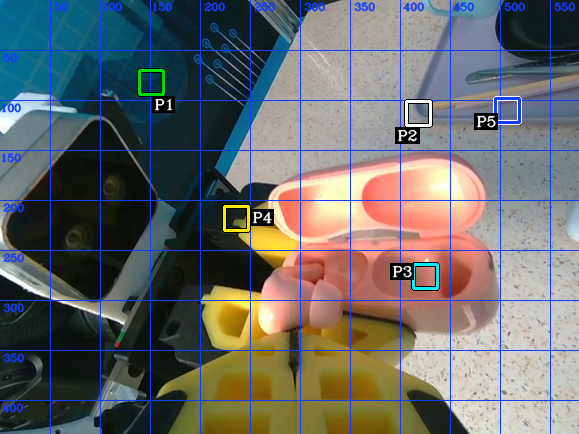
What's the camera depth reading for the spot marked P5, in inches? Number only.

14.8

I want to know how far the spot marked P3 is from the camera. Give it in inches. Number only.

3.7

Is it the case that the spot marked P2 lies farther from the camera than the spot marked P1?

no

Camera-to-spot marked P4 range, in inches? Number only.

5.4

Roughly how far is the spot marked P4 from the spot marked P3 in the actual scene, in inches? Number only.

2.9

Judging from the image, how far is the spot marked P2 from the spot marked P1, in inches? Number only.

19.2

